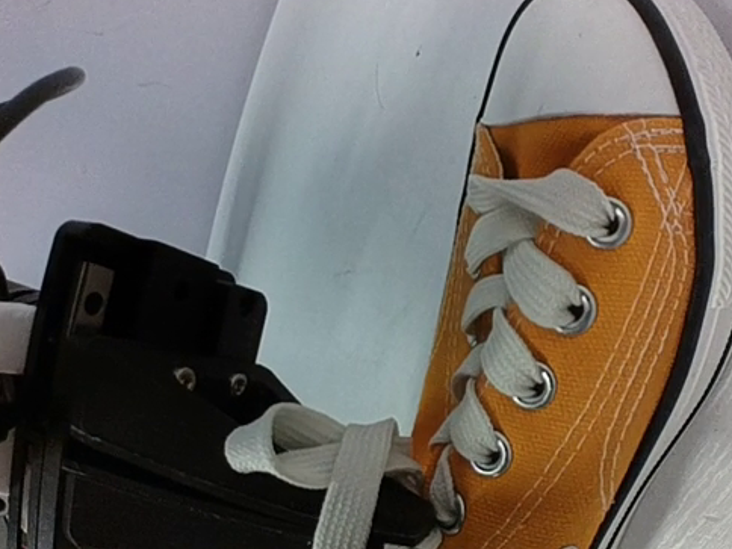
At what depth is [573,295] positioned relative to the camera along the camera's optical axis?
8.9cm

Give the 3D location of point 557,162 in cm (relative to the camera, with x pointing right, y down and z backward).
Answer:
(3.9, -2.3, -10.1)

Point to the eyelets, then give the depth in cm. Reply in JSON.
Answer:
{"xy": [531, 387], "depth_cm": 9.5}

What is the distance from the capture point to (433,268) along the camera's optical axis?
211 mm

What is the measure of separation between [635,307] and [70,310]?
12.8 cm

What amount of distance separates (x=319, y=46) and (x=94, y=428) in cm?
34.0

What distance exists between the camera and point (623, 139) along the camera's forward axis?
0.087 m

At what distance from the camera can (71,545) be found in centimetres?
10.1

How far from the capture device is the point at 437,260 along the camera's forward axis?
0.209m

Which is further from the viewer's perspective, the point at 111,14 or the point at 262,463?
the point at 111,14

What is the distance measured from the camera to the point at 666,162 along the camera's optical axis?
84 mm

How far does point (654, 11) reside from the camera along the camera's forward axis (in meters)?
0.086

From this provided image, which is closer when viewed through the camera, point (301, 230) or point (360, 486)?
point (360, 486)

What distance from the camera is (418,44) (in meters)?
0.243

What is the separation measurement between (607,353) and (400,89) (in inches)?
7.83

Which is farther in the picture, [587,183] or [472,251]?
[472,251]

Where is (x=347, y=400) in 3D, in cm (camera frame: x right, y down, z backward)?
(-1.0, 6.5, -26.4)

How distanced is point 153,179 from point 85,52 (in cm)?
16.8
